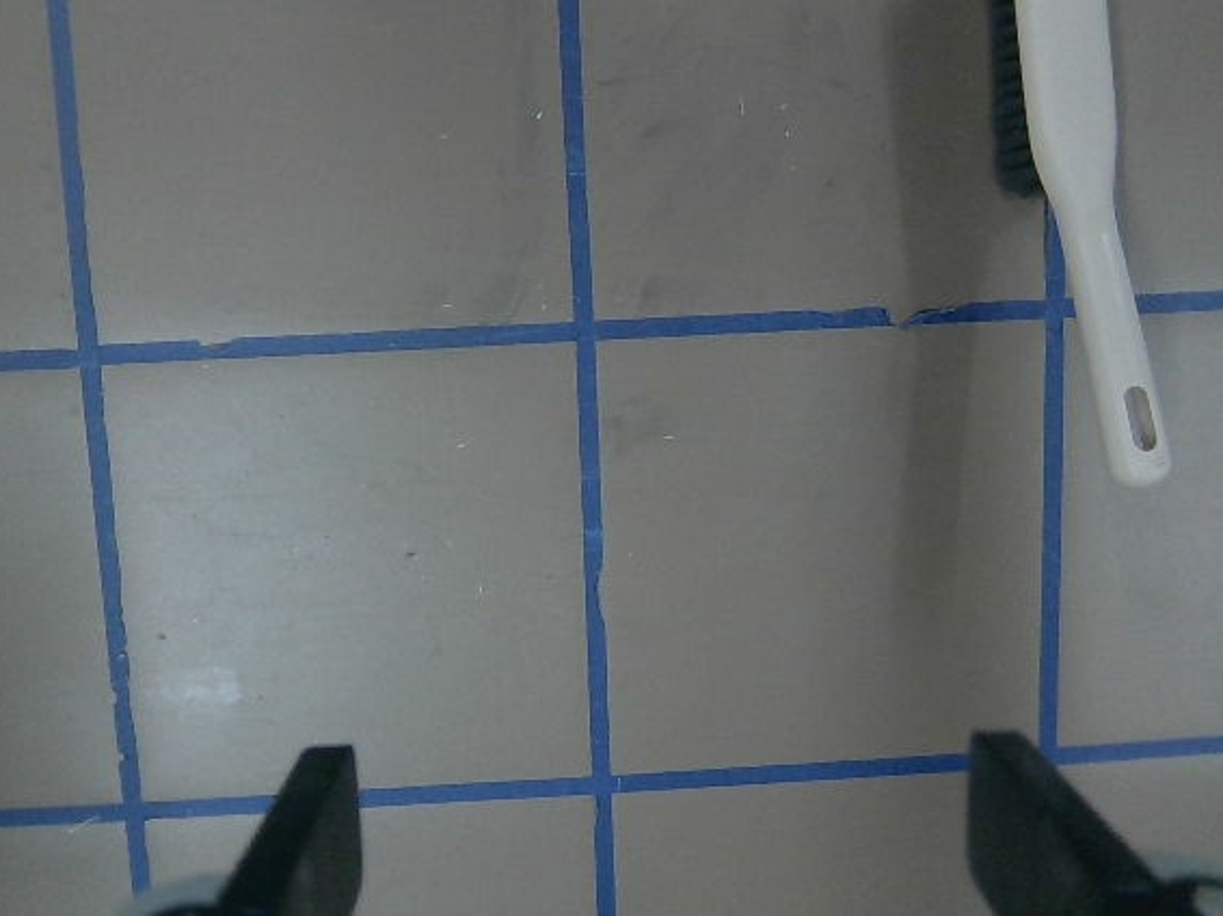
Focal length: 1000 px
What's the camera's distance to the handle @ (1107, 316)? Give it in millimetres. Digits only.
433

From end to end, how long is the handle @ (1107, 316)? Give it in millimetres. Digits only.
124

